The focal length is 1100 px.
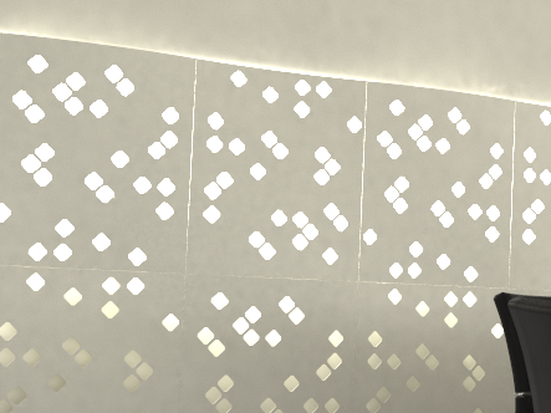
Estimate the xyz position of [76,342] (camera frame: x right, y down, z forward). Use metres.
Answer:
(-0.58, 0.40, 3.21)

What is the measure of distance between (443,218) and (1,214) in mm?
1501

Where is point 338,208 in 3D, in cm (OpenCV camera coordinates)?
(20, 1, 353)

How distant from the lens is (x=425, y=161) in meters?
3.68

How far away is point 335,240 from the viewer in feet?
11.5

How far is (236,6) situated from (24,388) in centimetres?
134

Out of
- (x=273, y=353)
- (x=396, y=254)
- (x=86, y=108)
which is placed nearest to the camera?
(x=86, y=108)

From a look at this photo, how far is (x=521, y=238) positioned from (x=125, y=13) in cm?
157

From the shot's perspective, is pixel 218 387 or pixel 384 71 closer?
pixel 218 387

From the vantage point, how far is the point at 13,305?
308 cm

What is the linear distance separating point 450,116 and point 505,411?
1027mm

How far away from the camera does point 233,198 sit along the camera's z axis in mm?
3370

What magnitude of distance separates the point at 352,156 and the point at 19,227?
1100 millimetres

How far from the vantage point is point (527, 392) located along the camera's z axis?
7.64ft

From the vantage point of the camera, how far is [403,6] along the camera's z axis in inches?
147

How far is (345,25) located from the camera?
364 centimetres

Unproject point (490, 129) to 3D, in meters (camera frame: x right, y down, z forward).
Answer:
(0.74, -0.26, 3.79)

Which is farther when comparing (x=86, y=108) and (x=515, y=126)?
(x=515, y=126)

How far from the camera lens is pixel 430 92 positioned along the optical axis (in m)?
3.67

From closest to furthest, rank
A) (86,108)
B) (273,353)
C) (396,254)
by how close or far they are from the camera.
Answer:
(86,108) < (273,353) < (396,254)

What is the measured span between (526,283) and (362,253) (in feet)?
2.16

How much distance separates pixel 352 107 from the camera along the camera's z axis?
3573 millimetres

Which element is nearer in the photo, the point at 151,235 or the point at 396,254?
the point at 151,235
